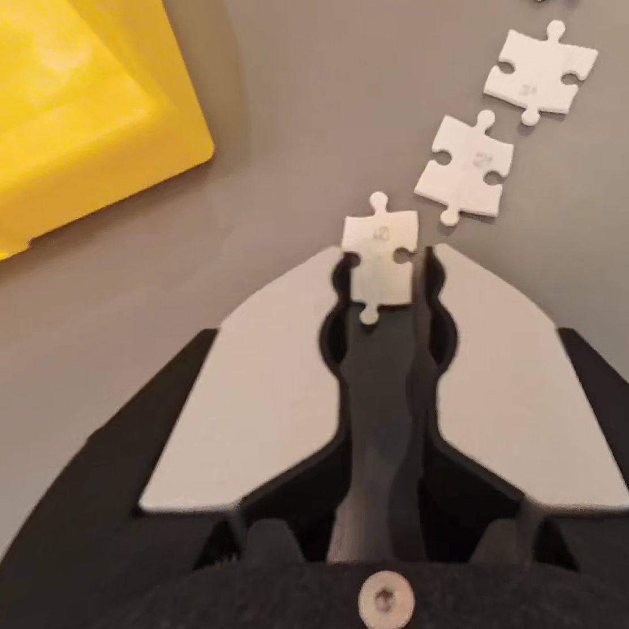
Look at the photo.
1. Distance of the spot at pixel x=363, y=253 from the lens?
0.146 m
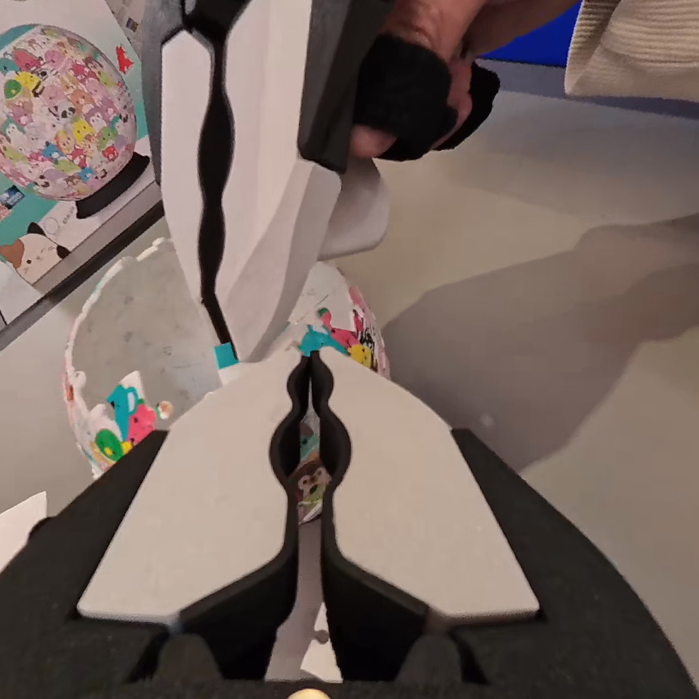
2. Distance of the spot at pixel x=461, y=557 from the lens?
0.069 m
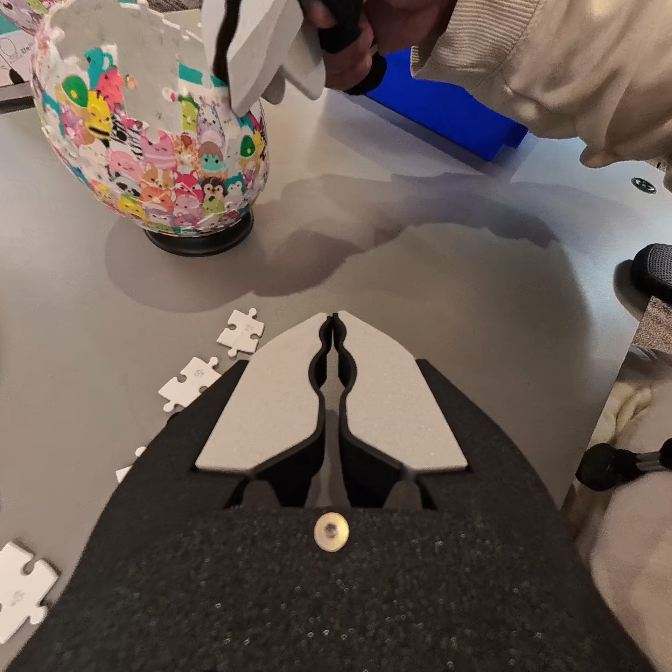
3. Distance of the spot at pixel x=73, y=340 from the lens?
0.187 m
